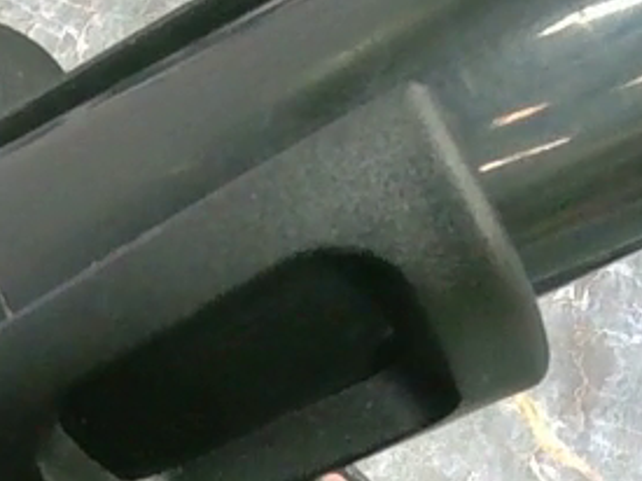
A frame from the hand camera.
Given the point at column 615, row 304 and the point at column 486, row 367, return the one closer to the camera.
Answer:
The point at column 486, row 367, by the look of it.
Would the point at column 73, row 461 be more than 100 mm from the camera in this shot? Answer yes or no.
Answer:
No
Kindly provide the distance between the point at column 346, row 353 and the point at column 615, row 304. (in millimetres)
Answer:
Around 379 mm.
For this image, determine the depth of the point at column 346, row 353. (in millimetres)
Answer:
It's 73 mm away.
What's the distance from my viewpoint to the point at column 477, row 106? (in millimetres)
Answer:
73 mm from the camera.
